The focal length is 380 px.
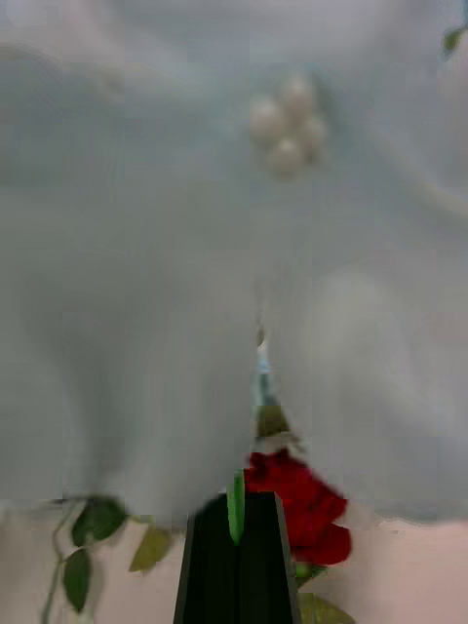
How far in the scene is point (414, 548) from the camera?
0.901 feet

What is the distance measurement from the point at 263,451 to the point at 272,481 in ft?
0.224

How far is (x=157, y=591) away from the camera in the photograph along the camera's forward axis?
0.368 meters

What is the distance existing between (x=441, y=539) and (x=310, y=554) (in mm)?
93

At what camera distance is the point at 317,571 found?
0.263 m

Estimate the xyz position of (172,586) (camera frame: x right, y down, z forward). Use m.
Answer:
(-0.054, 0.260, 0.360)

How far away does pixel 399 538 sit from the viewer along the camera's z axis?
0.282 m

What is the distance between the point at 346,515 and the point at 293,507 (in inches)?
2.45

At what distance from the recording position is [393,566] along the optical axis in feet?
0.911

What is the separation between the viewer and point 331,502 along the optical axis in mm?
281

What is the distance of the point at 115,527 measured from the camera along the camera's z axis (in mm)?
415

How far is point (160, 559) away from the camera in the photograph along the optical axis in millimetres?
378

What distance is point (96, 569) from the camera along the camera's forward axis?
416mm

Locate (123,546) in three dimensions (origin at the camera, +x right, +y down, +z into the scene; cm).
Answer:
(-11.4, 25.1, 40.9)

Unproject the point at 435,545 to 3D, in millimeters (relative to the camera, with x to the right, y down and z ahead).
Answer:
(147, 165, 269)
